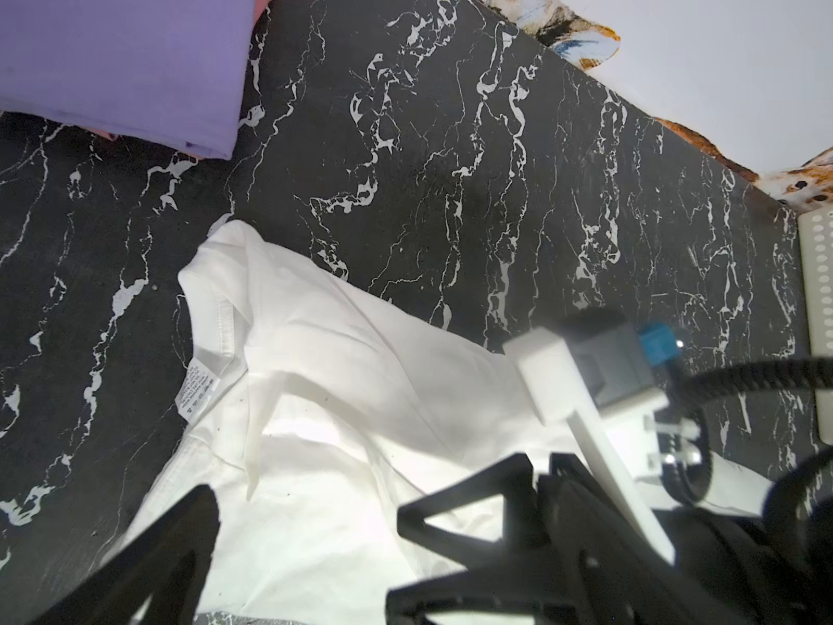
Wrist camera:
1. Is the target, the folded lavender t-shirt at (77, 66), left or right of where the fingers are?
left
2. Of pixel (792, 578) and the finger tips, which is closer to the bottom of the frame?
pixel (792, 578)
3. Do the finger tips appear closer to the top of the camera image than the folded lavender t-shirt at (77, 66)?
no
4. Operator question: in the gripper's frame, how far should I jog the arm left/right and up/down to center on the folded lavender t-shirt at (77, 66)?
left: 0.189m and up: 0.114m
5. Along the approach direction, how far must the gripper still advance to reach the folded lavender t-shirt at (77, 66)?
0.189m
